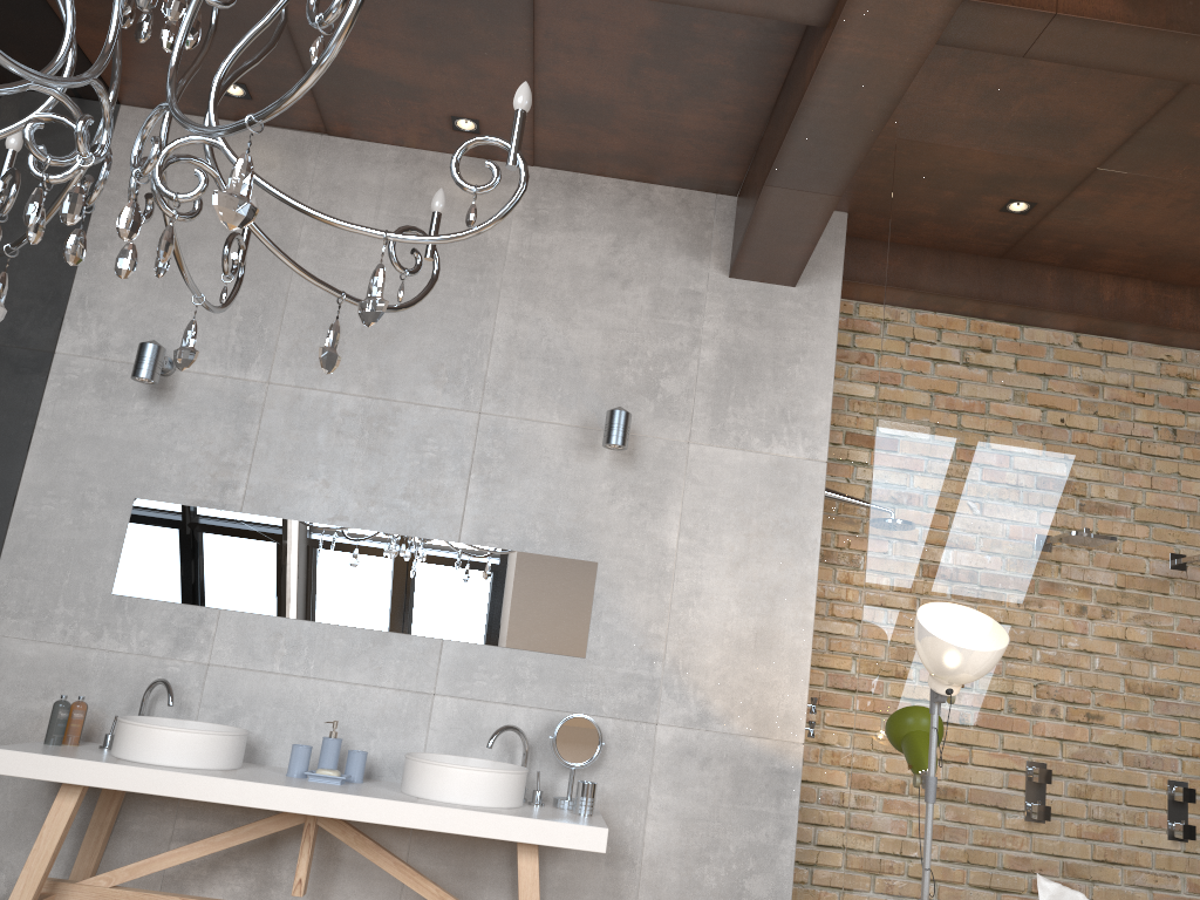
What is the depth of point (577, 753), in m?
3.803
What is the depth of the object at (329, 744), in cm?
377.0
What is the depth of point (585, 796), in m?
3.643
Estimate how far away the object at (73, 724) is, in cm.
370.7
